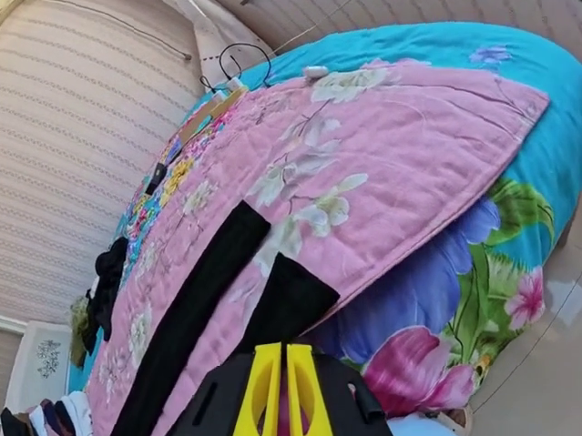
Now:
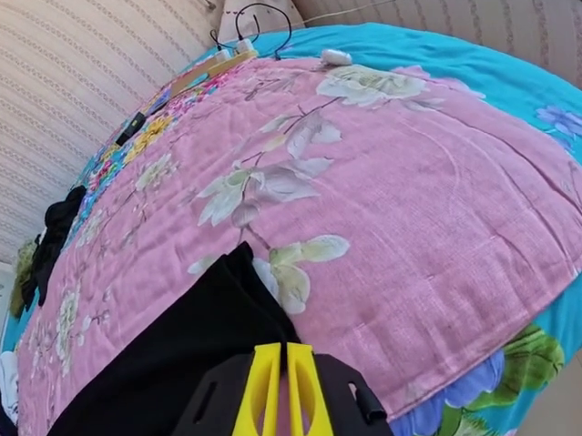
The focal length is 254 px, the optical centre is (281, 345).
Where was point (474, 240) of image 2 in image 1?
[443, 144]
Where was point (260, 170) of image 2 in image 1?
[290, 162]
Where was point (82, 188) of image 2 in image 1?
[123, 239]
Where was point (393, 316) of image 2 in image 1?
[407, 193]
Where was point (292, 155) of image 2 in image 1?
[311, 145]
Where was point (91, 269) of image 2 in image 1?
[158, 286]
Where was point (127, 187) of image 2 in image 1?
[174, 216]
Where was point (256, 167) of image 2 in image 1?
[286, 162]
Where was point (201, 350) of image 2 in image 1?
[282, 275]
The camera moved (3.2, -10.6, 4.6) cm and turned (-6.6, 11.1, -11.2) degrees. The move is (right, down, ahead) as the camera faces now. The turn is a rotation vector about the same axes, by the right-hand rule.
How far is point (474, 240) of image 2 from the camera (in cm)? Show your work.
In image 1: (443, 144)
Lens distortion: too large to triangulate
Estimated depth ≈ 12.0 cm
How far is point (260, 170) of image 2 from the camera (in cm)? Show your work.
In image 1: (290, 162)
Lens distortion: too large to triangulate
Estimated depth ≈ 23.0 cm
